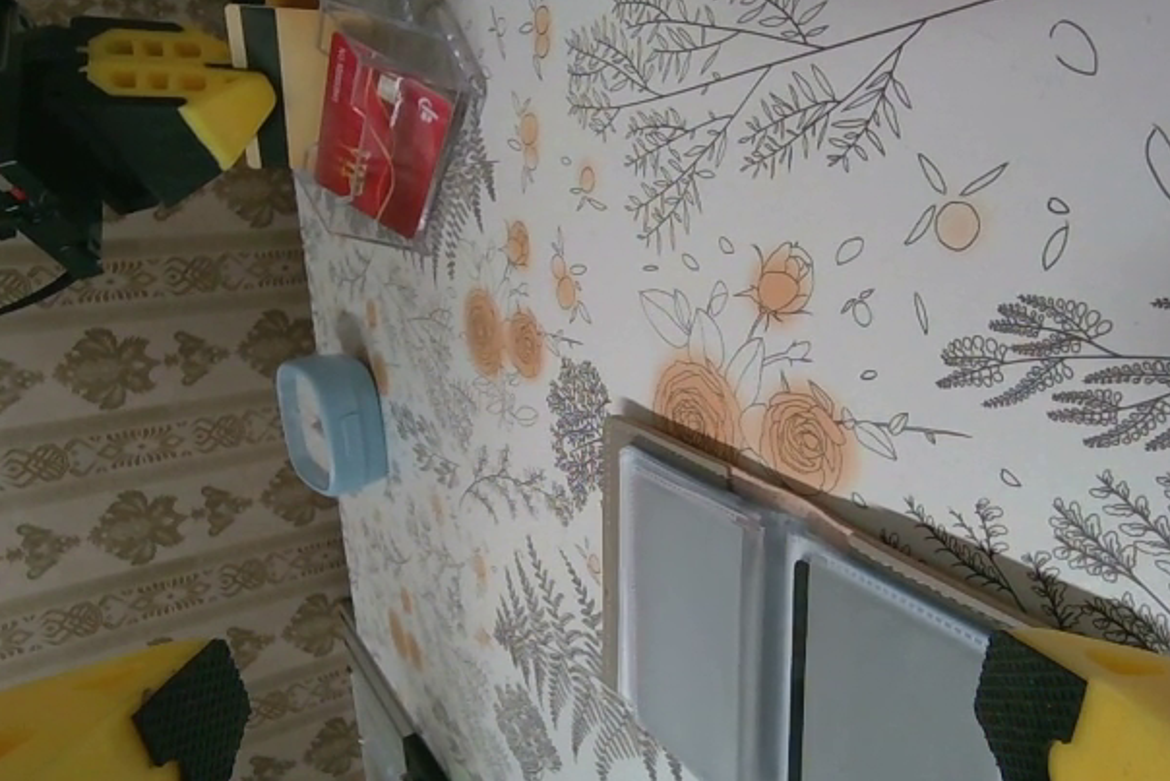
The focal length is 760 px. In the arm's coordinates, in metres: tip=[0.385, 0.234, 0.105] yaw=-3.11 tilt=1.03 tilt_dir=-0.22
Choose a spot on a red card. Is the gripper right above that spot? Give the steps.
Red card: pixel (386, 124)
Where the gripper would land: (1025, 509)
Gap right in the picture ≈ -0.263 m
Gap up in the picture ≈ 0.092 m
Picture right, in the arm's axes = (cos(yaw), sin(yaw)) = (cos(-3.11), sin(-3.11)) = (-1.000, -0.032)
Picture up, in the arm's axes = (-sin(yaw), cos(yaw)) = (0.032, -1.000)
Move = gap right * picture right + gap up * picture up = -0.263 * (-1.000, -0.032) + 0.092 * (0.032, -1.000) = (0.266, -0.084) m
Goal = tip + move = (0.385, 0.234) + (0.266, -0.084) = (0.651, 0.150) m
Length of the move = sqrt(0.266^2 + (-0.084)^2) = 0.279 m
Lined up (within 0.02 m)? 0.279 >= 0.02, so no
